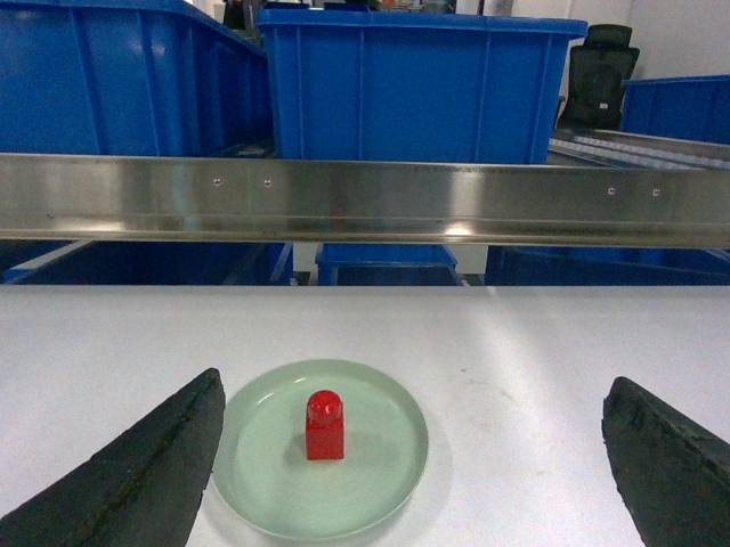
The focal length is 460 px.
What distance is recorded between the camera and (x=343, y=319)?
22.13 inches

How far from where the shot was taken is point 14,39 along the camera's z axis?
0.455 m

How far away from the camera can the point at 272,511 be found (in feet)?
1.111

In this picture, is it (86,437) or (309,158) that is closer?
(86,437)

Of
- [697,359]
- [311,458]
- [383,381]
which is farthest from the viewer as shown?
[697,359]

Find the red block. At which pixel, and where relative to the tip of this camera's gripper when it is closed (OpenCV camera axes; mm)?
(325, 425), offset (-47, 92, 260)

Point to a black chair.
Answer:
(599, 74)

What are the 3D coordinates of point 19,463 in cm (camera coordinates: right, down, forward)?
(-29.0, 14.9, 36.8)

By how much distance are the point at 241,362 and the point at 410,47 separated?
38.4 cm

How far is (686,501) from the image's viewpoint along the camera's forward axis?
0.077 m

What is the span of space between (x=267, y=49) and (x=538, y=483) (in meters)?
0.496

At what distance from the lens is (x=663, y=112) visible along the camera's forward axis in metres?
1.301

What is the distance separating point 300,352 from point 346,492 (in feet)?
0.601

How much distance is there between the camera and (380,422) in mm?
417

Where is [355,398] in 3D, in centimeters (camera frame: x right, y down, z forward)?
(-1.8, 11.4, 44.2)

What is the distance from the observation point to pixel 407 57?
48.6cm

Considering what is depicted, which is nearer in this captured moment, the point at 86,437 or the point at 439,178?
the point at 86,437

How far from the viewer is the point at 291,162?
51.3 centimetres

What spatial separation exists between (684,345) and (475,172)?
332mm
